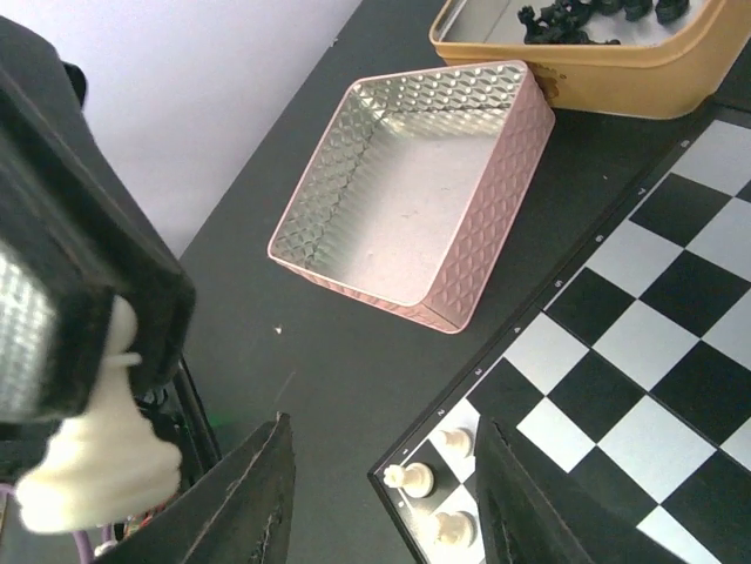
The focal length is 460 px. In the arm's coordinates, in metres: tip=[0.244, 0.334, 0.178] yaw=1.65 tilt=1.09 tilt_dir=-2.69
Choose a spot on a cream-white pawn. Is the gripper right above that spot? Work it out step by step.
Cream-white pawn: at (447, 529)
Going straight down, the gripper lands at: (384, 443)
Offset right in the picture ≈ -0.059 m (as if seen from straight overhead; perspective puts the point's pixel right of the landing spot)
Offset up in the picture ≈ -0.012 m
Picture right, in the arm's axes = (cos(yaw), sin(yaw)) = (cos(1.65), sin(1.65)) = (-0.079, 0.997)
Picture up, in the arm's axes = (-sin(yaw), cos(yaw)) = (-0.997, -0.079)
Move = offset right × picture right + offset up × picture up = -0.059 × (-0.079, 0.997) + (-0.012) × (-0.997, -0.079) = (0.017, -0.058) m
Goal = tip + move = (0.244, 0.334) + (0.017, -0.058) = (0.261, 0.276) m
Distance to move = √(0.017² + (-0.058)²) = 0.060 m
Lined up (within 0.02 m)? 0.060 ≥ 0.02, so no
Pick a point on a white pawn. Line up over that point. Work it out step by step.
White pawn: at (413, 478)
Going straight down, the gripper lands at: (384, 443)
Offset right in the picture ≈ -0.082 m (as if seen from straight overhead; perspective puts the point's pixel right of the landing spot)
Offset up in the picture ≈ 0.013 m (as if seen from straight overhead; perspective puts the point's pixel below the landing spot)
Picture right, in the arm's axes = (cos(yaw), sin(yaw)) = (cos(1.65), sin(1.65)) = (-0.079, 0.997)
Picture up, in the arm's axes = (-sin(yaw), cos(yaw)) = (-0.997, -0.079)
Move = offset right × picture right + offset up × picture up = -0.082 × (-0.079, 0.997) + 0.013 × (-0.997, -0.079) = (-0.006, -0.083) m
Goal = tip + move = (0.244, 0.334) + (-0.006, -0.083) = (0.238, 0.251) m
Distance to move = √((-0.006)² + (-0.083)²) = 0.083 m
Lined up before the move (within 0.02 m)? 0.083 ≥ 0.02, so no
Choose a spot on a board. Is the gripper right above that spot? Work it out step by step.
Board: at (618, 375)
Going straight down, the gripper lands at: (384, 443)
Offset right in the picture ≈ 0.027 m
Offset up in the picture ≈ 0.049 m
Picture right, in the arm's axes = (cos(yaw), sin(yaw)) = (cos(1.65), sin(1.65)) = (-0.079, 0.997)
Picture up, in the arm's axes = (-sin(yaw), cos(yaw)) = (-0.997, -0.079)
Move = offset right × picture right + offset up × picture up = 0.027 × (-0.079, 0.997) + 0.049 × (-0.997, -0.079) = (-0.051, 0.023) m
Goal = tip + move = (0.244, 0.334) + (-0.051, 0.023) = (0.193, 0.357) m
Distance to move = √((-0.051)² + 0.023²) = 0.056 m
Lined up (within 0.02 m)? 0.056 ≥ 0.02, so no
